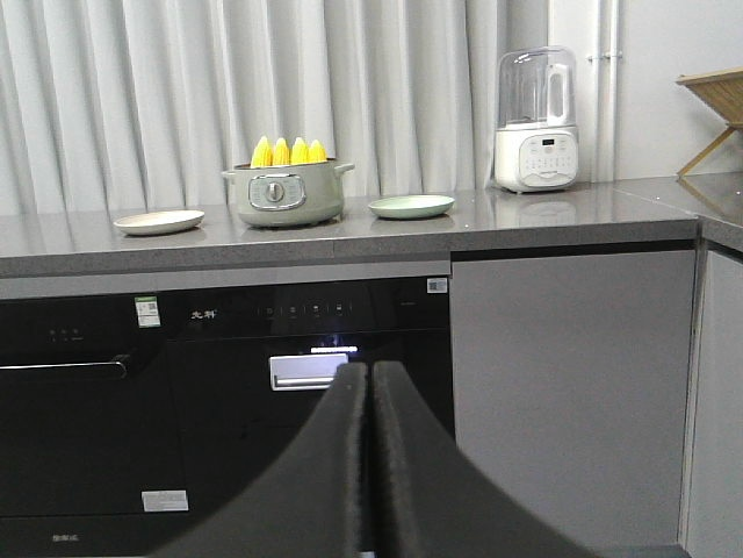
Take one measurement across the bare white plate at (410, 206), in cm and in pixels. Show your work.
True size: about 17.8 cm
Endpoints: (371, 209), (453, 204)
Size in pixels = sqrt((453 - 371)^2 + (209 - 204)^2) = 82 px
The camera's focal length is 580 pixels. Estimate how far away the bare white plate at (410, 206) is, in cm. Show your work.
Distance = focal length * true size / size in pixels = 580 * 17.8 / 82 = 125.9 cm
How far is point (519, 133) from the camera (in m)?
1.47
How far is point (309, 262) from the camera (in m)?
1.13
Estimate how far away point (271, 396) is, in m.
1.20
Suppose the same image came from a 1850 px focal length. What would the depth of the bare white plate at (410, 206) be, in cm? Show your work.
Distance = focal length * true size / size in pixels = 1850 * 17.8 / 82 = 401.6 cm
